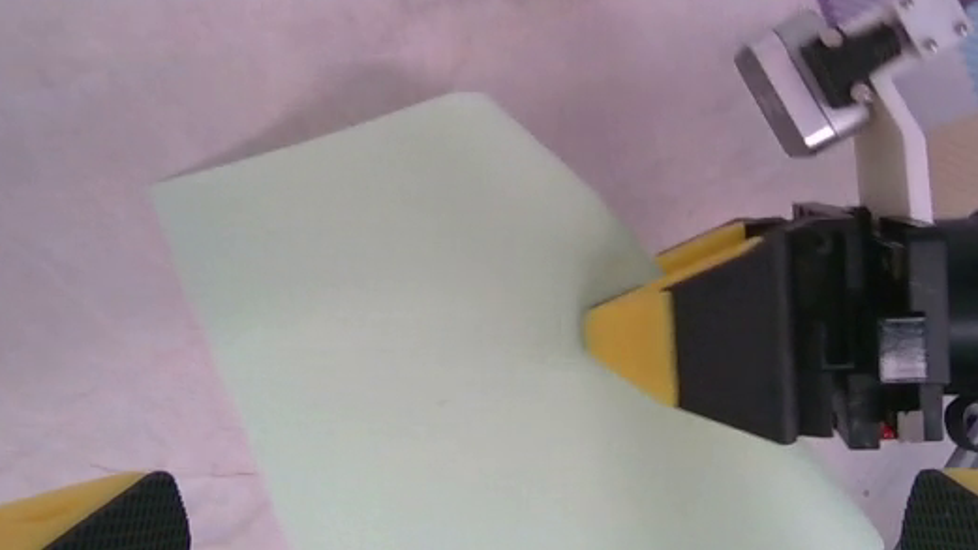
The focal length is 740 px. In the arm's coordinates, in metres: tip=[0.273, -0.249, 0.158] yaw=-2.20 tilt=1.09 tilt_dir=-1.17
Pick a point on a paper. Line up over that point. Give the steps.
Paper: at (494, 509)
Spot straight below the gripper: (151, 528)
Error right in the image ≈ 0.100 m
Error up in the image ≈ 0.007 m
Image right, in the arm's axes = (cos(yaw), sin(yaw)) = (cos(-2.20), sin(-2.20)) = (-0.589, -0.808)
Image up, in the arm's axes = (-sin(yaw), cos(yaw)) = (0.808, -0.589)
Move = error right * image right + error up * image up = 0.100 * (-0.589, -0.808) + 0.007 * (0.808, -0.589) = (-0.053, -0.085) m
Target = tip + move = (0.273, -0.249) + (-0.053, -0.085) = (0.220, -0.334) m
Length of the move = sqrt((-0.053)^2 + (-0.085)^2) = 0.100 m
Lined up before the move (within 0.02 m)? 0.100 >= 0.02, so no
